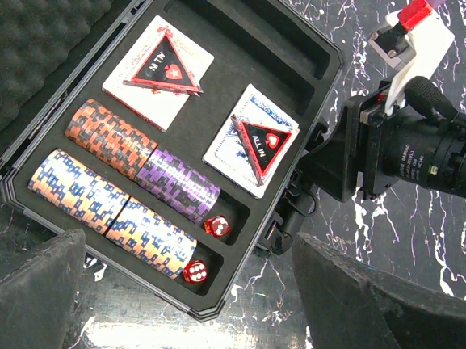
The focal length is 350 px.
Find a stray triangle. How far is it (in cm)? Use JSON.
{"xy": [164, 74], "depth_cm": 30.9}
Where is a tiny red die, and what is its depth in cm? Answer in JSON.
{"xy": [216, 226], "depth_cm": 31.7}
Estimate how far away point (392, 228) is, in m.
0.445
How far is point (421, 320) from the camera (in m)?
0.066
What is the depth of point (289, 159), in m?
0.348
